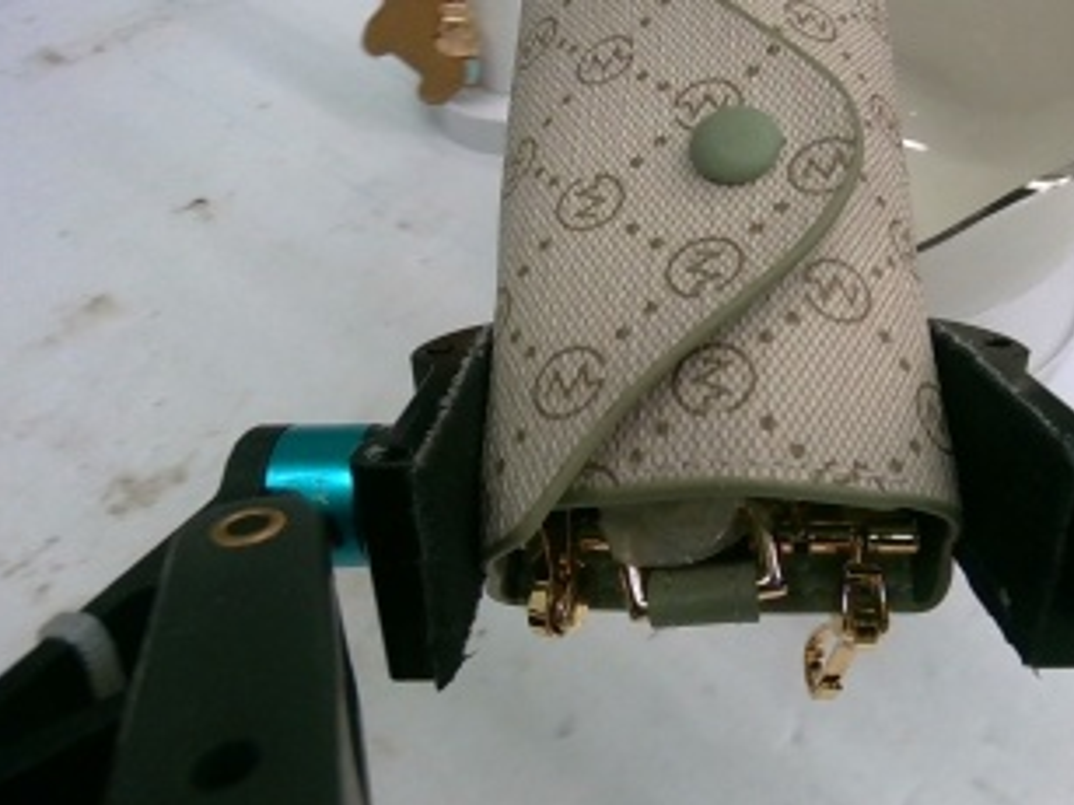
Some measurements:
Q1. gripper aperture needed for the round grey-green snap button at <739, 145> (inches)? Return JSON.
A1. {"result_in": 0.4}

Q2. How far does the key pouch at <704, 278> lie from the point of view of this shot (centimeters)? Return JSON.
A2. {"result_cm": 8.7}

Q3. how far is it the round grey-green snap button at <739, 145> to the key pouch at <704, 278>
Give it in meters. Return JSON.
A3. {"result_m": 0.018}

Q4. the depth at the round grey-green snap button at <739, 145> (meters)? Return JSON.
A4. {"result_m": 0.090}

